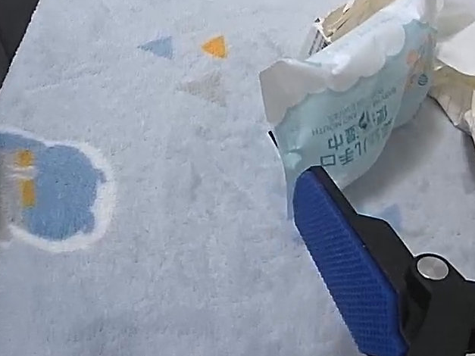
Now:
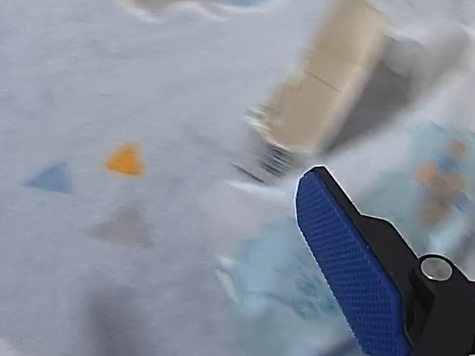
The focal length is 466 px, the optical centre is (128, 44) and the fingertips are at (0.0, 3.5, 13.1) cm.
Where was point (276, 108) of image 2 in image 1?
[331, 18]
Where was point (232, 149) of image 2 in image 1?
[292, 55]
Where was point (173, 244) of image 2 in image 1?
[241, 107]
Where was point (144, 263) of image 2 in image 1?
[217, 115]
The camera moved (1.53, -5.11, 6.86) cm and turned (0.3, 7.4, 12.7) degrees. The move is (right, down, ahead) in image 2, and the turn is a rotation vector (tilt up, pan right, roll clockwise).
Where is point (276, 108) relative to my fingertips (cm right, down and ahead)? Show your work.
Same point in image 1: (331, 18)
Lens distortion: large, but it has little effect on this depth
With the camera's turn undone = (331, 18) rotated by (-0.3, -7.4, -12.7) degrees = (253, -14)
Parallax in y = -14 − 108 = -122 px
Pixels from centre = -14 − 44 = -58 px
Depth = (focal length × move down − pixels from centre × move ahead) ÷ parallax = (466 × (-5.11) − (-58) × 6.86) ÷ (-122) = (-2381.26 − (-397.88)) ÷ (-122) = -1983.38 ÷ (-122) = 16.3 cm
Right of the camera ≈ 5.4 cm
Down from the camera ≈ 2.3 cm
From the fingertips = (right, down, depth) − fingertips = (5.4, 2.3, 16.3) − (0.0, 3.5, 13.1) = (5.4, -1.2, 3.2) cm
Is that point where the fingertips would close? no
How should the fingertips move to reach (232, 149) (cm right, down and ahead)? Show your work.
Same point in image 1: (292, 55)
Lens distortion: small
With the camera's turn undone = (292, 55) rotated by (-0.3, -7.4, -12.7) degrees = (226, 28)
Parallax in y = 28 − 149 = -121 px
Pixels from centre = 28 − 44 = -16 px
Depth = (focal length × move down − pixels from centre × move ahead) ÷ parallax = (466 × (-5.11) − (-16) × 6.86) ÷ (-121) = (-2381.26 − (-109.76)) ÷ (-121) = -2271.5 ÷ (-121) = 18.8 cm
Right of the camera ≈ 4.4 cm
Down from the camera ≈ 4.4 cm
From the fingertips = (right, down, depth) − fingertips = (4.4, 4.4, 18.8) − (0.0, 3.5, 13.1) = (4.4, 0.9, 5.7) cm
Is that point where the fingertips would close? no
